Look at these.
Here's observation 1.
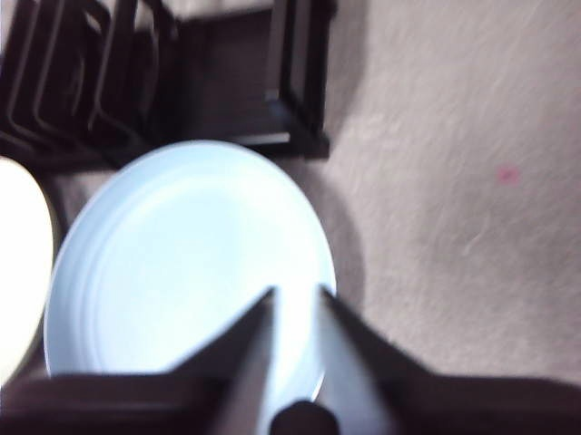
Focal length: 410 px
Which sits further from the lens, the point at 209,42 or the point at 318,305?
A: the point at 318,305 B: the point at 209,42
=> B: the point at 209,42
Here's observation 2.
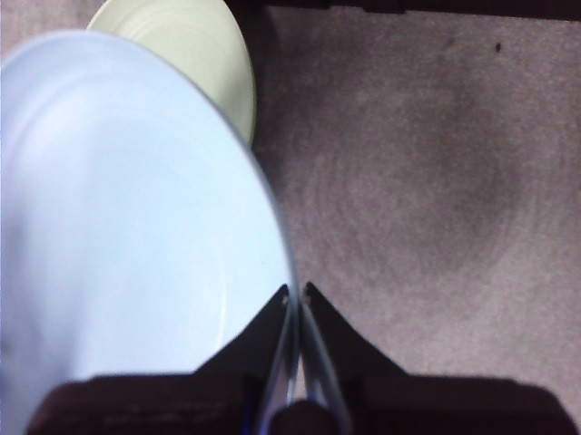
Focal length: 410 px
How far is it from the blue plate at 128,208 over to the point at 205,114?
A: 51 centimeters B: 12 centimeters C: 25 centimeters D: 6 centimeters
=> D: 6 centimeters
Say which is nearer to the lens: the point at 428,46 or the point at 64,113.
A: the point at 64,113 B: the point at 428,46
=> A: the point at 64,113
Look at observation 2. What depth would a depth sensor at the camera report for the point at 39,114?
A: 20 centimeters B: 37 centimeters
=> A: 20 centimeters
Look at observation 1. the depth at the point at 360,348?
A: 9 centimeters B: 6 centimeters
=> A: 9 centimeters
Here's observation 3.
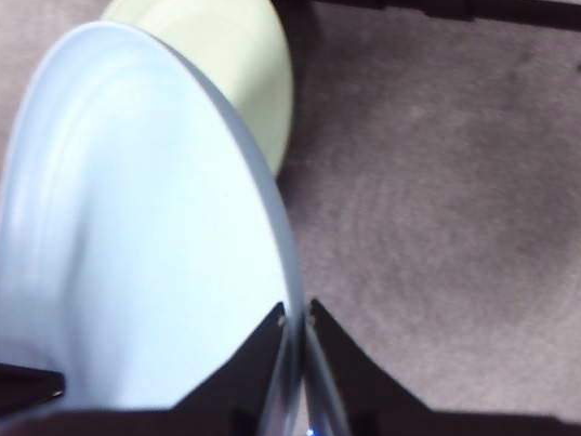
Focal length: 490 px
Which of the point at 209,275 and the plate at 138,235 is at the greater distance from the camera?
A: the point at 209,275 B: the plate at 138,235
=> B: the plate at 138,235
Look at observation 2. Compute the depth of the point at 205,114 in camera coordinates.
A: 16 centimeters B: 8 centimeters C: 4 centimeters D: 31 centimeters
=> A: 16 centimeters
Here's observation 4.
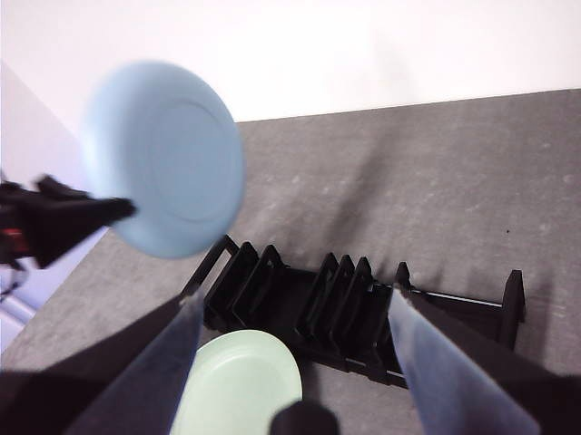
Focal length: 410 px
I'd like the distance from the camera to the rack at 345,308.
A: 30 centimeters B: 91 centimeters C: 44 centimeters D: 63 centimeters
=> C: 44 centimeters
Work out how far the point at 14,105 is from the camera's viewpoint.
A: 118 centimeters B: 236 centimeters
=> A: 118 centimeters
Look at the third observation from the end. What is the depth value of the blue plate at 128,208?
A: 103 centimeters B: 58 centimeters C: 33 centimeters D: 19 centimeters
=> D: 19 centimeters
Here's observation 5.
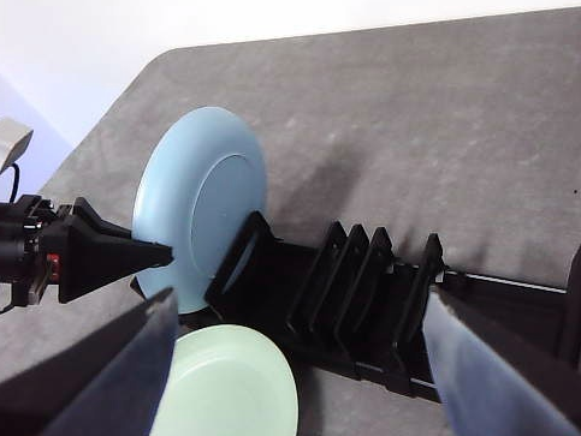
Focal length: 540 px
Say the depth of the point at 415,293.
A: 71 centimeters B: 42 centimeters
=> B: 42 centimeters
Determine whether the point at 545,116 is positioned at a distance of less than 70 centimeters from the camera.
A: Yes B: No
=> A: Yes
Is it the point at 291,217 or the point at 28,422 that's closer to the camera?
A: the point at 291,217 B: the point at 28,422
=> B: the point at 28,422
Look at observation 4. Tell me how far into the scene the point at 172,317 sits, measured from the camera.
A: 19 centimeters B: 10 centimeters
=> B: 10 centimeters
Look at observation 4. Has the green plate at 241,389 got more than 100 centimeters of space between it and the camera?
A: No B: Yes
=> A: No
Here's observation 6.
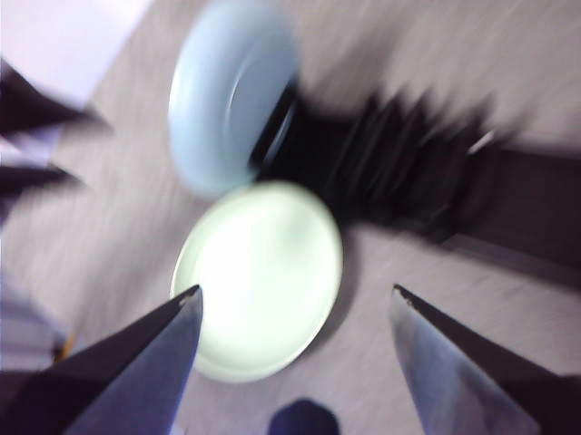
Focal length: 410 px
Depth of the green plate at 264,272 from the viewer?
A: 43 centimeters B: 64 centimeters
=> A: 43 centimeters
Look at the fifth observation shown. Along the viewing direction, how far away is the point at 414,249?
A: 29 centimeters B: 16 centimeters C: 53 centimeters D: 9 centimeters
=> C: 53 centimeters
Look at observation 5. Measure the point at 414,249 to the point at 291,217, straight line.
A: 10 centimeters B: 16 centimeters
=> B: 16 centimeters
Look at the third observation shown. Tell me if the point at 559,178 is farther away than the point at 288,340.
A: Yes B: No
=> A: Yes
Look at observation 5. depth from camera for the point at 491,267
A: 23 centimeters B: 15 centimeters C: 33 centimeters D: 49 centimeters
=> D: 49 centimeters
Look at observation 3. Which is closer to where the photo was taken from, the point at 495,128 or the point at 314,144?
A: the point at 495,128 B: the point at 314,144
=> A: the point at 495,128
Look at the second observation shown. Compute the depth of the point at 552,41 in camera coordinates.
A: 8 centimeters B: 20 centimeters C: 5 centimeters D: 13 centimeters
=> B: 20 centimeters
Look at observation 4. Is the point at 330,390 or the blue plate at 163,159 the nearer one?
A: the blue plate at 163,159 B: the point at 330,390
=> A: the blue plate at 163,159
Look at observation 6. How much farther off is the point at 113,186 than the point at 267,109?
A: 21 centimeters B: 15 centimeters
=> A: 21 centimeters
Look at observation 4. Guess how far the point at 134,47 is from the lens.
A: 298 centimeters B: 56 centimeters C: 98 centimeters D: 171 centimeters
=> C: 98 centimeters
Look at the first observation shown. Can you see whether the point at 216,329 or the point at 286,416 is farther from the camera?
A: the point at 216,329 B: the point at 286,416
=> A: the point at 216,329
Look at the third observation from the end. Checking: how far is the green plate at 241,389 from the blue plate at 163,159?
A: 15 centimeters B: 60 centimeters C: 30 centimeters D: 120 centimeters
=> C: 30 centimeters
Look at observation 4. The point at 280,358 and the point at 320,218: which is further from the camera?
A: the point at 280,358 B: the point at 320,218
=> B: the point at 320,218
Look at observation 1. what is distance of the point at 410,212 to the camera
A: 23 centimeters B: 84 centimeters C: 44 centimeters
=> A: 23 centimeters
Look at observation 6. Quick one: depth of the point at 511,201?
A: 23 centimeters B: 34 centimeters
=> B: 34 centimeters
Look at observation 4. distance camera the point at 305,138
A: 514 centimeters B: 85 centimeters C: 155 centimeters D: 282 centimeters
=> B: 85 centimeters
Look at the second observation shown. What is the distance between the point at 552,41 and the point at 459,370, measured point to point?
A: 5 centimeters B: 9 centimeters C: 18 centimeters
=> C: 18 centimeters
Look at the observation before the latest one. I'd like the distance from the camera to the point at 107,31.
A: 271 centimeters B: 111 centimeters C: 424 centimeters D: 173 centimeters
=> B: 111 centimeters
